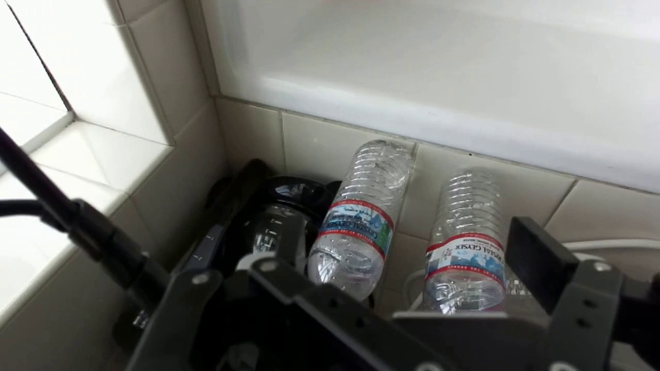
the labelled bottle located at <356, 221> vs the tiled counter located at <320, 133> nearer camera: the labelled bottle
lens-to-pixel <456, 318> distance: 10cm
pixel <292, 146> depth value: 45cm
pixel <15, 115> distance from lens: 40cm
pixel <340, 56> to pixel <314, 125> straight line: 8cm
